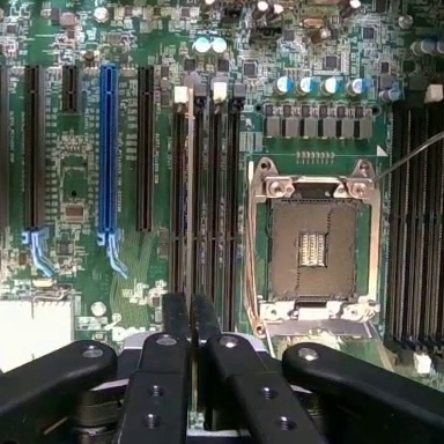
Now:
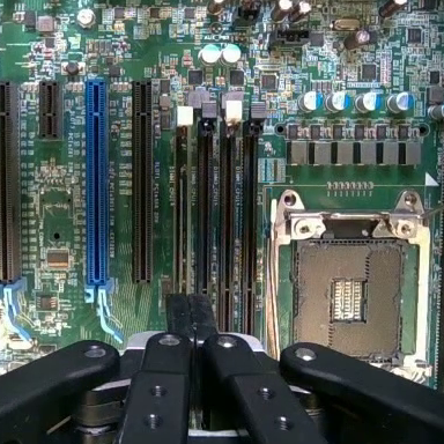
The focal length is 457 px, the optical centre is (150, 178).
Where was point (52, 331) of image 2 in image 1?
[69, 272]
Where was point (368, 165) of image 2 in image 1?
[330, 139]
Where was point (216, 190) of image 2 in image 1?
[205, 157]
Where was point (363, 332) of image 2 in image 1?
[325, 276]
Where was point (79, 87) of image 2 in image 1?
[94, 71]
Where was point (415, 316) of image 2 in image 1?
[368, 263]
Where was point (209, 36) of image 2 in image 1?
[201, 31]
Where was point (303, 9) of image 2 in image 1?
[277, 10]
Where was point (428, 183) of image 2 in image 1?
[379, 154]
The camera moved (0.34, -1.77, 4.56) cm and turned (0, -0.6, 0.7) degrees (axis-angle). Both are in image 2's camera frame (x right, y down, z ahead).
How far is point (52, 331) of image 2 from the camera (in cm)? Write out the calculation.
Same point in image 1: (69, 272)
Lens distortion: small
Corrected for the turn = (69, 272) rotated by (0, 0.6, -0.7) degrees = (75, 273)
Shift in y = 273 − 331 = -58 px
Pixels from centre = 273 − 178 = 95 px
Depth = (focal length × move down − pixels from centre × move ahead) ÷ shift = (457 × (-1.77) − 95 × 4.56) ÷ (-58) = (-808.89 − 433.2) ÷ (-58) = -1242.09 ÷ (-58) = 21.4 cm
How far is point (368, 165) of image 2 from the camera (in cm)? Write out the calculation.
Same point in image 1: (330, 139)
Lens distortion: small
Corrected for the turn = (330, 139) rotated by (0, 0.6, -0.7) degrees = (335, 137)
Shift in x = 335 − 368 = -33 px
Pixels from centre = 335 − 150 = 185 px
Depth = (focal length × move right − pixels from centre × move ahead) ÷ shift = (457 × 0.34 − 185 × 4.56) ÷ (-33) = (155.38 − 843.6) ÷ (-33) = -688.22 ÷ (-33) = 20.9 cm
